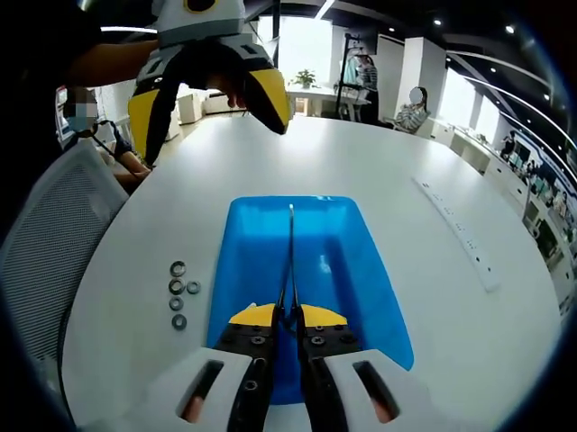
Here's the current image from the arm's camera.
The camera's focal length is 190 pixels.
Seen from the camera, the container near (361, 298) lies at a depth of 15 centimetres.
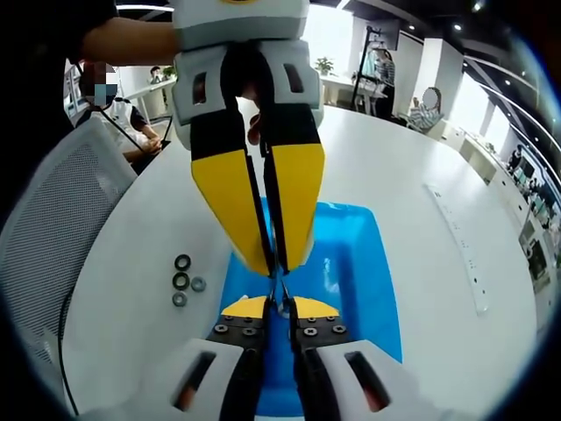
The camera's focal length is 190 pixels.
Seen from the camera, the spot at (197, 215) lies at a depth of 21 centimetres.
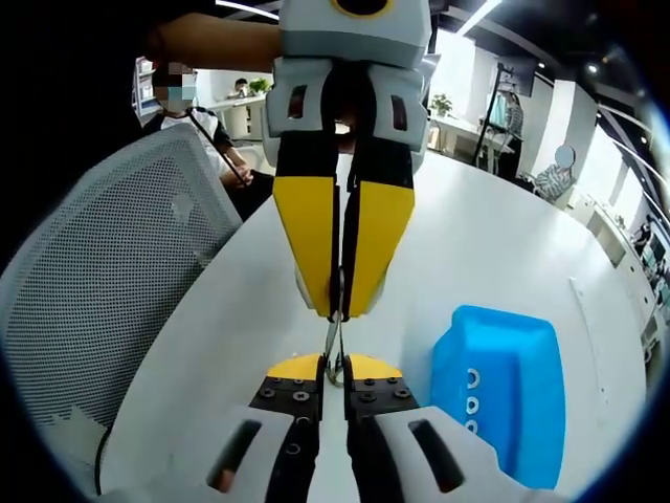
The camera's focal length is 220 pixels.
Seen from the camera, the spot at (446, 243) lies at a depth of 27 centimetres.
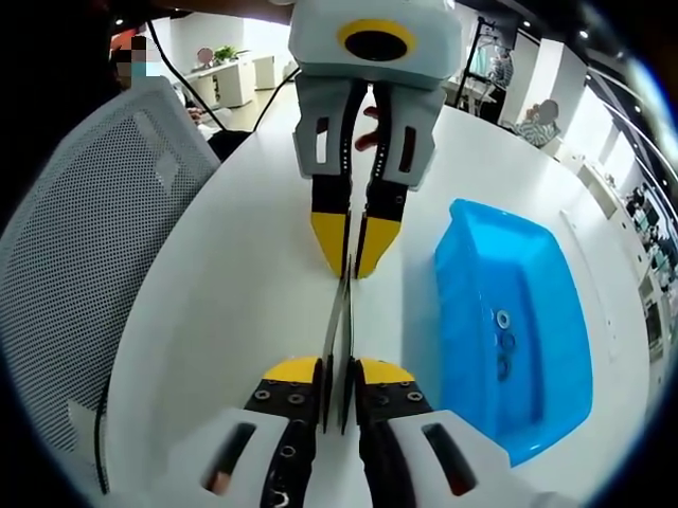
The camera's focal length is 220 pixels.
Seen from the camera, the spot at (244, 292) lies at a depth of 14 centimetres.
